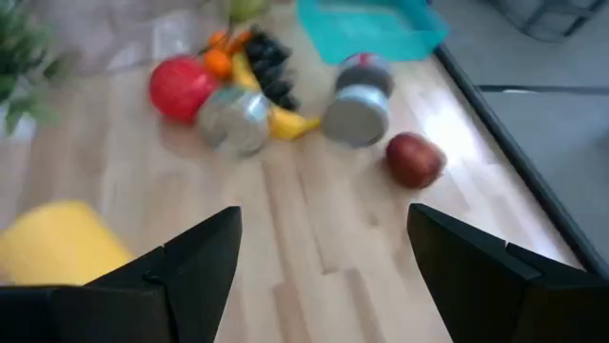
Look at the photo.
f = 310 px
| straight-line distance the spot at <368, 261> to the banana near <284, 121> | 21 centimeters |
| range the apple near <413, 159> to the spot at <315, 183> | 13 centimeters |
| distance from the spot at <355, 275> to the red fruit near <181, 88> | 29 centimeters |
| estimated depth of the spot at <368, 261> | 36 centimeters |
